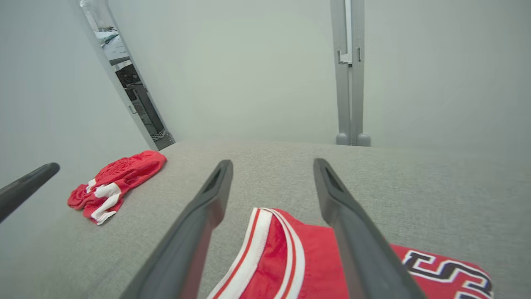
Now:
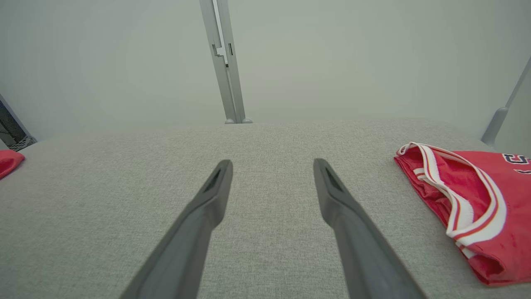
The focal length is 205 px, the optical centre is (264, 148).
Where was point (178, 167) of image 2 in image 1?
[312, 206]
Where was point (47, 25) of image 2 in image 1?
[186, 40]
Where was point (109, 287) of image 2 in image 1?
out of view
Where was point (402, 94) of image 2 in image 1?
out of view
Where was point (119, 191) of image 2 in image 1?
hidden
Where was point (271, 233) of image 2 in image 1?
out of view
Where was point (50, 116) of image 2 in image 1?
[182, 116]
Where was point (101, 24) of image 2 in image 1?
[229, 36]
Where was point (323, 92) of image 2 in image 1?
[485, 108]
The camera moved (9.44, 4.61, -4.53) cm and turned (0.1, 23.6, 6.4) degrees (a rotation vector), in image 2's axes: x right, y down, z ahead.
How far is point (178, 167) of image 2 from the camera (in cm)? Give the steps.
In image 1: (312, 206)
Lens distortion: small
Corrected for the turn = (312, 206) rotated by (-0.1, -23.6, -6.4) degrees = (233, 205)
Shift in x = 233 − 178 = 55 px
Pixels from centre = 233 − 264 = -31 px
Depth = (focal length × move right − pixels from centre × move ahead) / shift = (205 × 9.44 − (-31) × (-4.53)) / 55 = (1935.2 − 140.43) / 55 = 1794.77 / 55 = 32.6 cm
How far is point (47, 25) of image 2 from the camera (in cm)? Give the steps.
In image 1: (186, 40)
Lens distortion: too large to triangulate
Estimated depth ≈ 64.5 cm
